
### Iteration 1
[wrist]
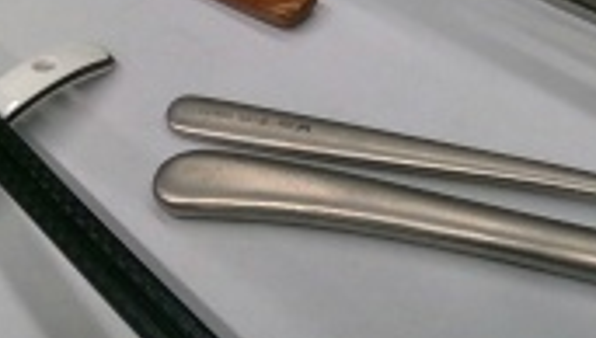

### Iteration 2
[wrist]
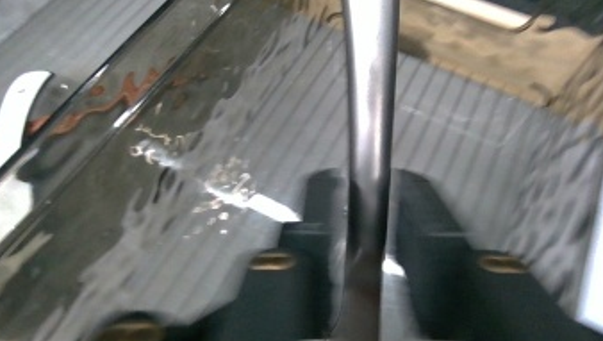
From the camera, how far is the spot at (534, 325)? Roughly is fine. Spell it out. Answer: five centimetres
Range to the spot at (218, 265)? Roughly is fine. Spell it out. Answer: nineteen centimetres
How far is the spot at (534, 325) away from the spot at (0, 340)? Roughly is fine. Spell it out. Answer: nineteen centimetres
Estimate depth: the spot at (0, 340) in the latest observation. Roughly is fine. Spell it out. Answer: sixteen centimetres
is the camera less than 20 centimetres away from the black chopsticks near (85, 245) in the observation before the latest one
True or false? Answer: true
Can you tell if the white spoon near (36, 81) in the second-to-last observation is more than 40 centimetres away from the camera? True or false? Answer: false
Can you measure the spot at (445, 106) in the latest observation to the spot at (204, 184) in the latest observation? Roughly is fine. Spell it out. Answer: fourteen centimetres
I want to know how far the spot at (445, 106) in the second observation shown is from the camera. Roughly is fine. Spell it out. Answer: twenty-two centimetres
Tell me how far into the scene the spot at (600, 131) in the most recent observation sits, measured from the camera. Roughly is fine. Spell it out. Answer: thirteen centimetres
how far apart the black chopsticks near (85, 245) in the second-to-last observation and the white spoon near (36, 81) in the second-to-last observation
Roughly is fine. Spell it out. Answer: five centimetres
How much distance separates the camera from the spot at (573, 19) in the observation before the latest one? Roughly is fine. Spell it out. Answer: twenty-two centimetres
